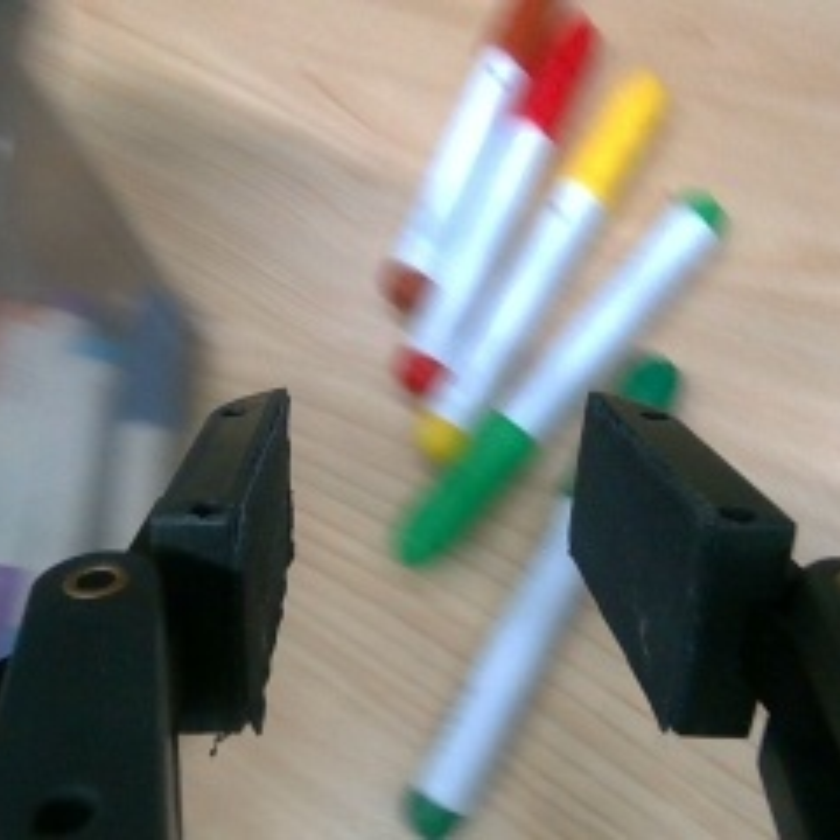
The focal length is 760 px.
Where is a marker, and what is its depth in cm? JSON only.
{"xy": [631, 302], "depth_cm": 21.1}
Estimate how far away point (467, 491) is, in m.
0.202
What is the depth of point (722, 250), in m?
0.224
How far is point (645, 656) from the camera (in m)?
0.084
